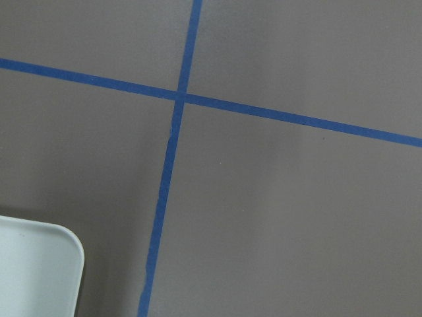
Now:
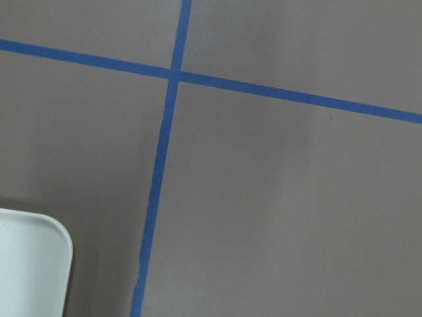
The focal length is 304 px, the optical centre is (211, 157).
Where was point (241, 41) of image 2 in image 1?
[241, 67]
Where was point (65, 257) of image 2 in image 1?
[76, 265]
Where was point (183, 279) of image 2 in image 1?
[186, 286]
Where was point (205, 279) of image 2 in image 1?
[206, 286]
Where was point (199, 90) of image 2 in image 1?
[203, 111]
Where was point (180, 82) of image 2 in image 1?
[186, 104]
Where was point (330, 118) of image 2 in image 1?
[323, 138]
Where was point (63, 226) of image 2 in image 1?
[76, 235]
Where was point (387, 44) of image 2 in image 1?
[374, 71]
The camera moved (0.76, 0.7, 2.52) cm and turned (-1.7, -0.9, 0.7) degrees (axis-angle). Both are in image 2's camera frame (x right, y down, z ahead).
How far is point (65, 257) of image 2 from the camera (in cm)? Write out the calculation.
Match in image 1: (76, 265)
Lens distortion: small
With the camera's turn undone = (76, 265) rotated by (1.7, 0.9, -0.7) degrees = (84, 256)
Disparity in x = 84 - 65 = 19 px
Pixels from centre = 84 - 211 = -127 px
Depth = (focal length × move right - pixels from centre × move ahead) / disparity = (304 × 0.76 - (-127) × 2.52) / 19 = (231.04 - (-320.04)) / 19 = 551.08 / 19 = 29.0 cm
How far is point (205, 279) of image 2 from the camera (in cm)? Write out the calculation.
Match in image 1: (206, 286)
Lens distortion: small
With the camera's turn undone = (206, 286) rotated by (1.7, 0.9, -0.7) degrees = (212, 275)
Disparity in x = 212 - 205 = 7 px, too small to triangulate
Estimated depth ≈ 29.7 cm
